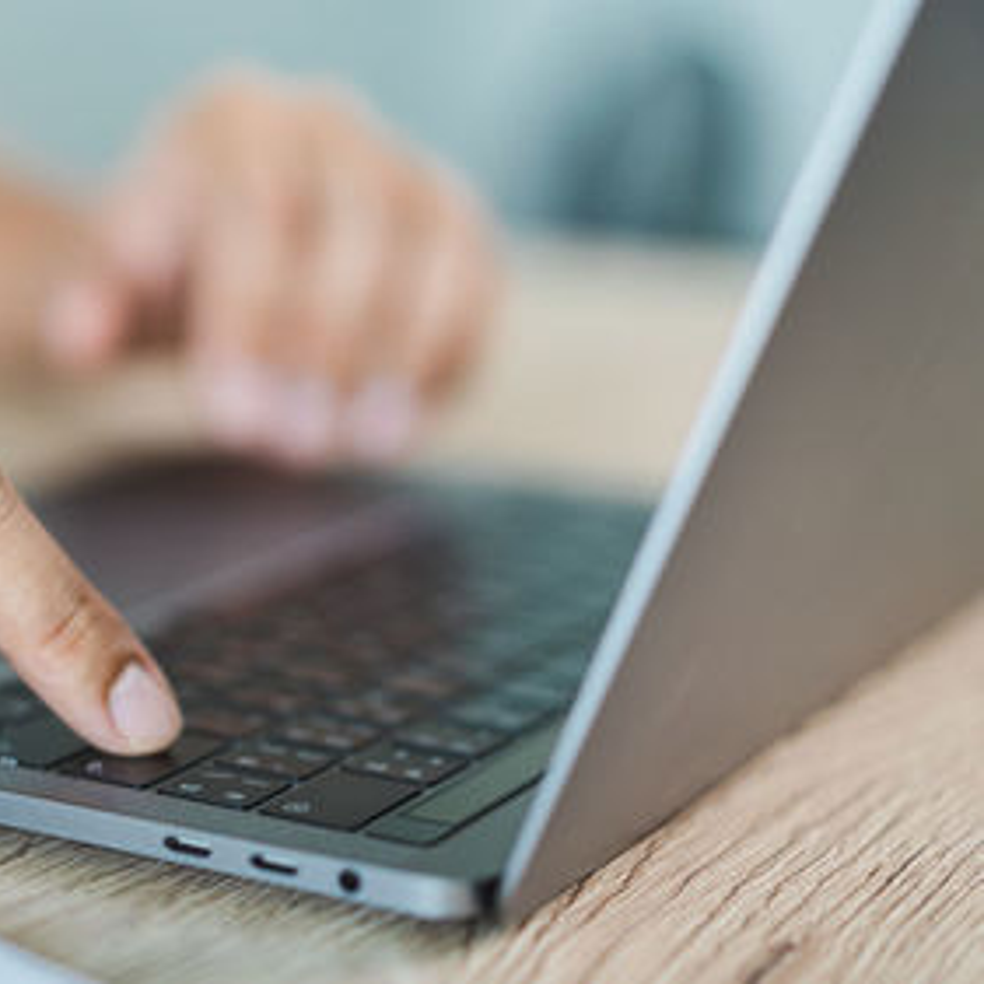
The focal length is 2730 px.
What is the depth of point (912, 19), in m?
0.373
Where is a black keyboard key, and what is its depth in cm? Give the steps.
Pixel: (341, 800)
Edge pixels: (260, 810), (418, 789)
Span in pixels = √((418 - 260)² + (810 - 789)²) = 159 px
True span ≈ 2.5 cm
Distance = focal length × true span / span in pixels = 2730 × 2.5 / 159 = 42.9 cm
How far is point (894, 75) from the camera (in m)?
0.376
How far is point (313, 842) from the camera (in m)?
0.407
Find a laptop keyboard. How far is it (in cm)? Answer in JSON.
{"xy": [358, 681], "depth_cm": 50.9}
